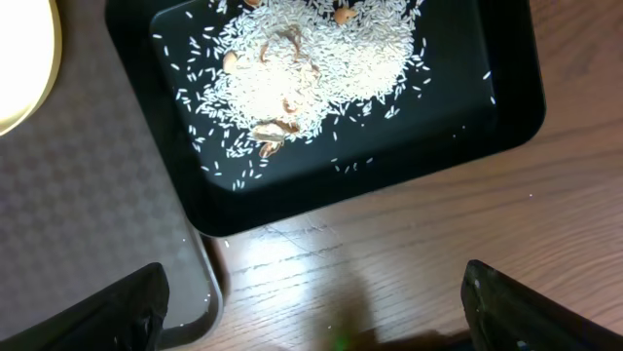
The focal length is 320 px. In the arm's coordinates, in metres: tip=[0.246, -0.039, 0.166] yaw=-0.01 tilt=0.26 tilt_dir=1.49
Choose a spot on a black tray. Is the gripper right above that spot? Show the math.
Black tray: pixel (451, 128)
Going straight down, the gripper lands at: (305, 179)
Error right in the picture ~ 0.120 m
Error up in the picture ~ 0.045 m
Picture right, in the arm's axes = (cos(yaw), sin(yaw)) = (cos(-0.01), sin(-0.01)) = (1.000, -0.010)
Picture up, in the arm's axes = (-sin(yaw), cos(yaw)) = (0.010, 1.000)
Move = error right * picture right + error up * picture up = 0.120 * (1.000, -0.010) + 0.045 * (0.010, 1.000) = (0.120, 0.044) m
Goal = tip + move = (0.246, -0.039) + (0.120, 0.044) = (0.366, 0.005) m
Distance to move = sqrt(0.120**2 + 0.044**2) = 0.128 m
Lined up (within 0.02 m)? 0.128 >= 0.02, so no
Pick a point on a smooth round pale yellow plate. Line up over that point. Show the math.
Smooth round pale yellow plate: pixel (31, 45)
Going straight down, the gripper lands at: (305, 179)
Error right in the picture ~ -0.213 m
Error up in the picture ~ 0.106 m
Picture right, in the arm's axes = (cos(yaw), sin(yaw)) = (cos(-0.01), sin(-0.01)) = (1.000, -0.010)
Picture up, in the arm's axes = (-sin(yaw), cos(yaw)) = (0.010, 1.000)
Move = error right * picture right + error up * picture up = -0.213 * (1.000, -0.010) + 0.106 * (0.010, 1.000) = (-0.212, 0.108) m
Goal = tip + move = (0.246, -0.039) + (-0.212, 0.108) = (0.034, 0.069) m
Distance to move = sqrt((-0.212)**2 + 0.108**2) = 0.238 m
Already lined up (within 0.02 m)? 0.238 >= 0.02, so no
